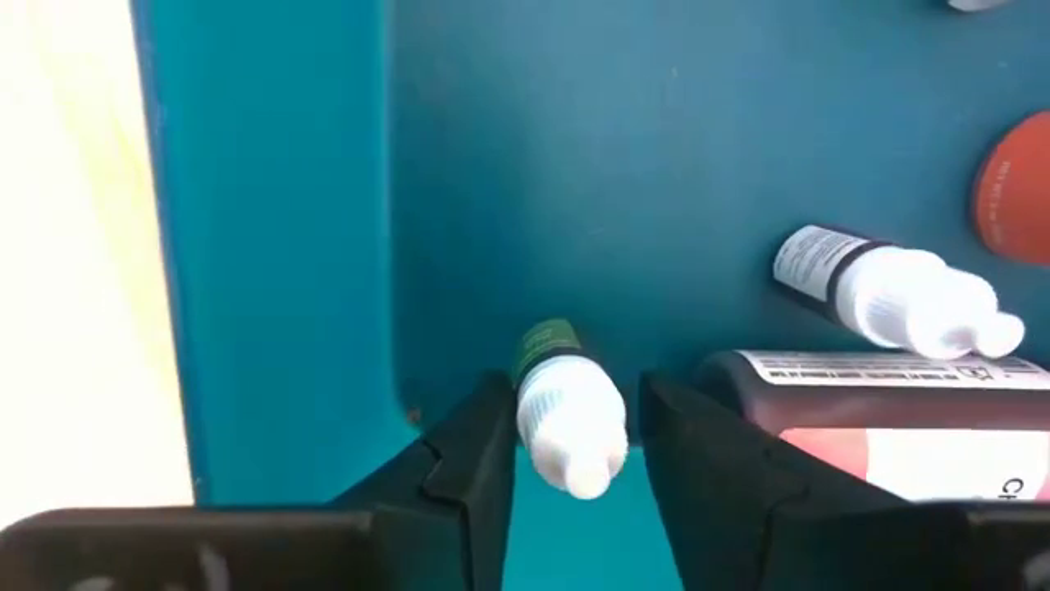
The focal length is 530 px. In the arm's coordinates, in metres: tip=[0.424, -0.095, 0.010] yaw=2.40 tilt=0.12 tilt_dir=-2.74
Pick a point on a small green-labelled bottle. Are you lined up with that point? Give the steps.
Small green-labelled bottle: pixel (565, 409)
Where the gripper would land: (577, 389)
Gap right in the image ≈ -0.006 m
Gap up in the image ≈ 0.008 m, ignoring height (the point only appears below the landing spot because of the viewpoint)
Image right, in the arm's axes = (cos(yaw), sin(yaw)) = (cos(2.40), sin(2.40)) = (-0.737, 0.675)
Image up, in the arm's axes = (-sin(yaw), cos(yaw)) = (-0.675, -0.737)
Move = gap right · image right + gap up · image up = -0.006 · (-0.737, 0.675) + 0.008 · (-0.675, -0.737) = (-0.001, -0.010) m
Goal = tip + move = (0.424, -0.095) + (-0.001, -0.010) = (0.423, -0.105) m
Length of the move = √((-0.001)² + (-0.010)²) = 0.010 m
Lined up (within 0.02 m)? 0.010 < 0.02, so yes
